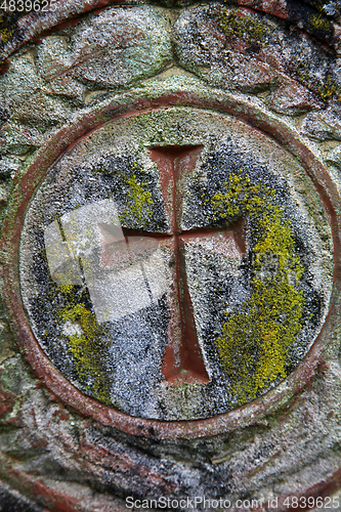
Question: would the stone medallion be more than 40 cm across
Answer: no

